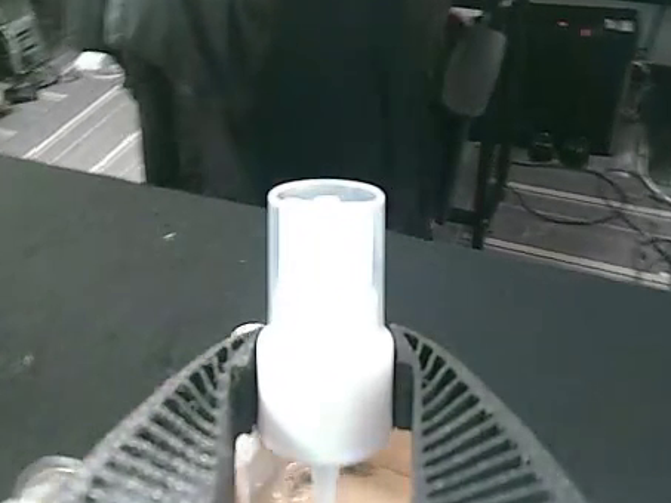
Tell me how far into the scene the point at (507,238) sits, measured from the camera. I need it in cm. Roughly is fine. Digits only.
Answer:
155
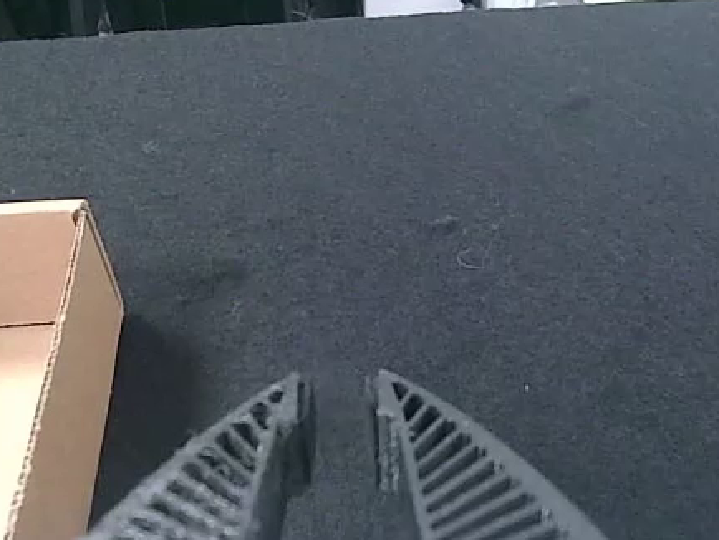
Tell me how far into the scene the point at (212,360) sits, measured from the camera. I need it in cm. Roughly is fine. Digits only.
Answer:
25
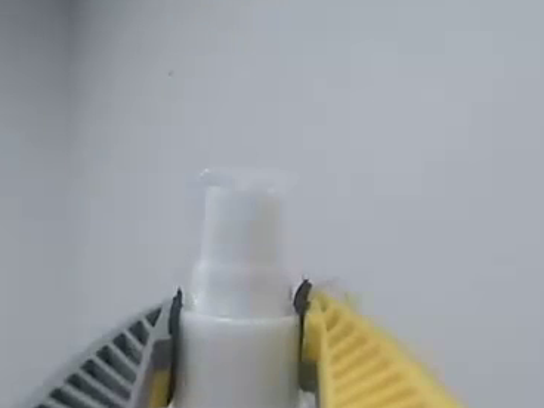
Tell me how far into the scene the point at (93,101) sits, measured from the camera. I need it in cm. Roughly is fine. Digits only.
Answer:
152
